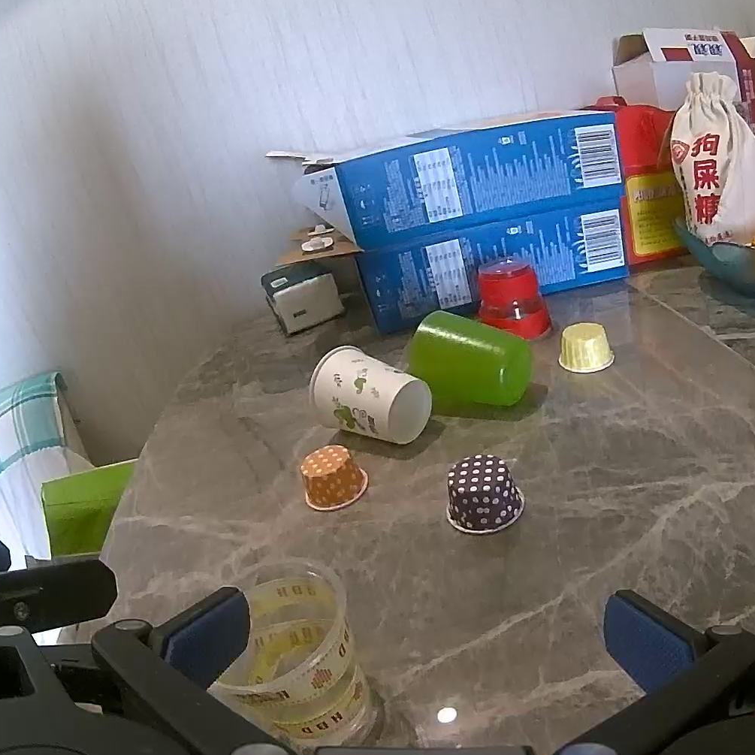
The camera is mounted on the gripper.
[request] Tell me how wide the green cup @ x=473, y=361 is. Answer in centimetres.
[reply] 6.5 centimeters.
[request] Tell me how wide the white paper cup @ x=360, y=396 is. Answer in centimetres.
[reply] 5.9 centimeters.
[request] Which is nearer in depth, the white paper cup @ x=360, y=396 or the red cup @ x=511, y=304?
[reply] The white paper cup.
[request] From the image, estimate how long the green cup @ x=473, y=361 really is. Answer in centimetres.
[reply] 9.9 centimeters.
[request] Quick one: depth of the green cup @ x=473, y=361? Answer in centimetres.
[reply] 42.8 centimeters.
